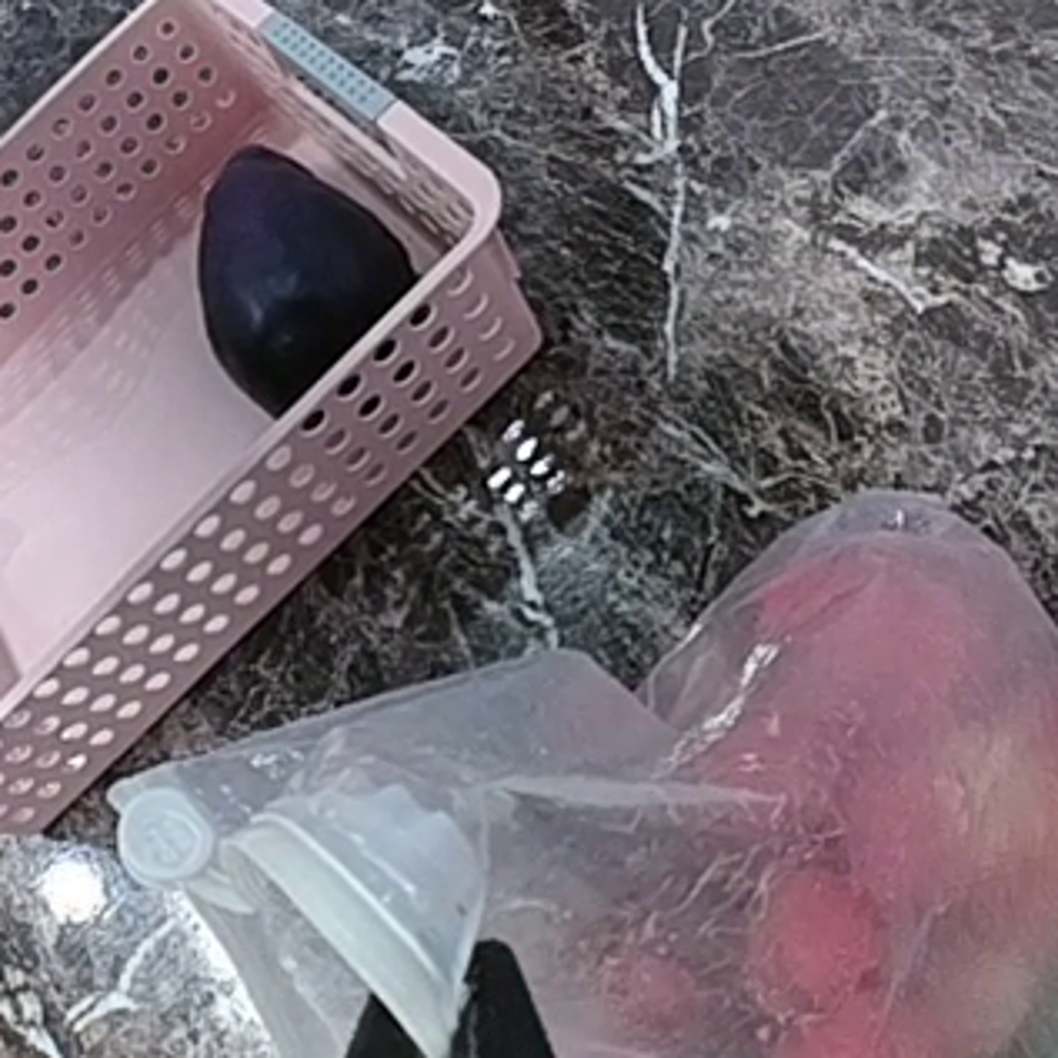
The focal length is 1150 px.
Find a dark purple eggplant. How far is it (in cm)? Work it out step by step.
Pixel: (302, 272)
Edge pixels: (211, 336), (345, 197)
Span in pixels = sqrt((345 - 211)**2 + (336 - 197)**2) = 193 px
Actual span ~ 6.5 cm
Depth = focal length * actual span / span in pixels = 1150 * 6.5 / 193 = 38.7 cm
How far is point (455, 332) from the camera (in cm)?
35.3
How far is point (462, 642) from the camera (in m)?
0.367
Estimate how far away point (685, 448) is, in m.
0.366
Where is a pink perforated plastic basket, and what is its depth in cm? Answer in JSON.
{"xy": [15, 488], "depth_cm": 45.9}
